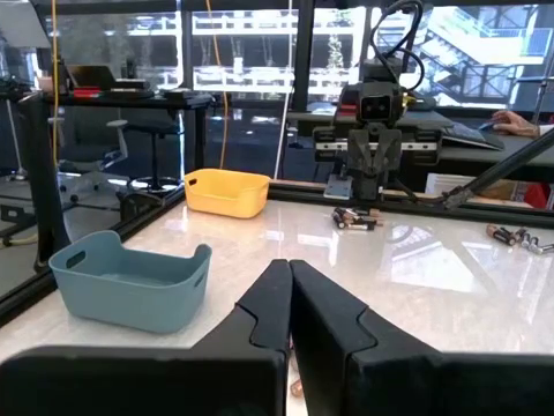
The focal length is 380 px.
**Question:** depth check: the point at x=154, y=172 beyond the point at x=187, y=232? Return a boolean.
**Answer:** True

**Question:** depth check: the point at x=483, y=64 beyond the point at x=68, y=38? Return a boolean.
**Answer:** False

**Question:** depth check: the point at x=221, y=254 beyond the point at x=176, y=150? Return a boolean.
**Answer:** False

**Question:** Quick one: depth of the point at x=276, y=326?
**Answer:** 7cm

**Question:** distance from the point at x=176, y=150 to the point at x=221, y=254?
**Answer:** 271cm

